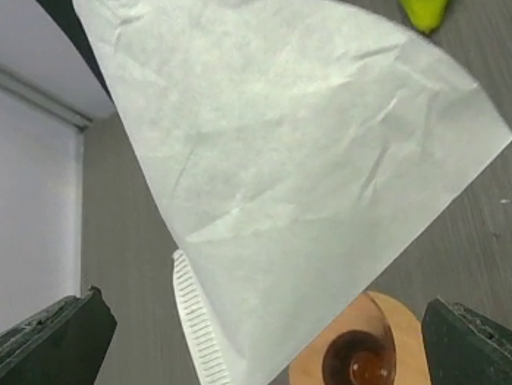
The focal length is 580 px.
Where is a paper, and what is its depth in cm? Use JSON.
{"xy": [302, 131], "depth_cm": 14.0}
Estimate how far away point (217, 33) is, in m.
0.140
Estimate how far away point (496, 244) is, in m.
0.546
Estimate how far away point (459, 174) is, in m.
0.149
